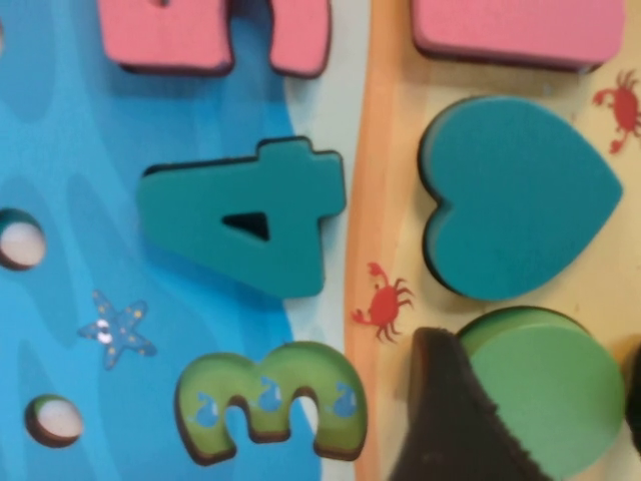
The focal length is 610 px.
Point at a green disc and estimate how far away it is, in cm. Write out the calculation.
Location: (546, 396)
Edges: (491, 313), (607, 448)
Size in pixels = √((607 − 491)² + (448 − 313)²) = 178 px
Real size ≈ 3.4 cm
Depth = focal length × real size / size in pixels = 610 × 3.4 / 178 = 11.7 cm
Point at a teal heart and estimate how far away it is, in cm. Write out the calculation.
Location: (511, 195)
Edges: (428, 265), (569, 124)
Size in pixels = √((569 − 428)² + (265 − 124)²) = 199 px
Real size ≈ 3.5 cm
Depth = focal length × real size / size in pixels = 610 × 3.5 / 199 = 10.7 cm
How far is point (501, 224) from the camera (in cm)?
11.3
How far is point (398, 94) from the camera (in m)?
0.114
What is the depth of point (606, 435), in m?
0.119
